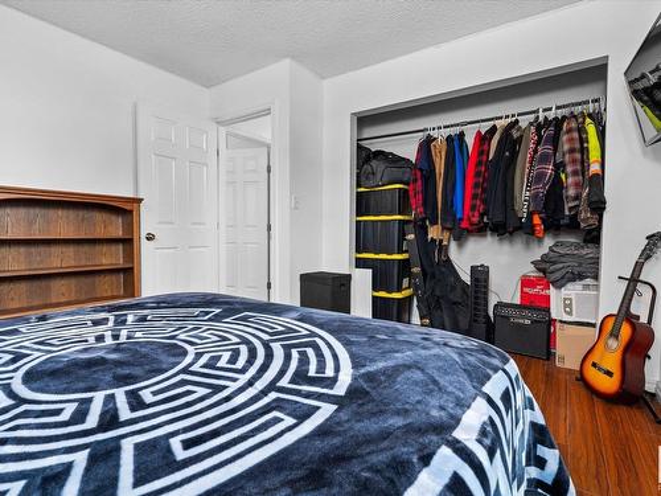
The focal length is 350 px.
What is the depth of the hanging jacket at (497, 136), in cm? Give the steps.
Opposite edges: (507, 119), (488, 160)
Real span ≈ 35.0 cm
Apparent span = √((507 - 488)² + (160 - 119)²) = 45 px
Depth = focal length × real span / apparent span = 350 × 35.0 / 45 = 272.2 cm
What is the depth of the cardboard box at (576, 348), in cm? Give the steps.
Opposite edges: (575, 323), (575, 370)
Real span ≈ 32.4 cm
Apparent span = 370 - 323 = 47 px
Depth = focal length × real span / apparent span = 350 × 32.4 / 47 = 241.3 cm
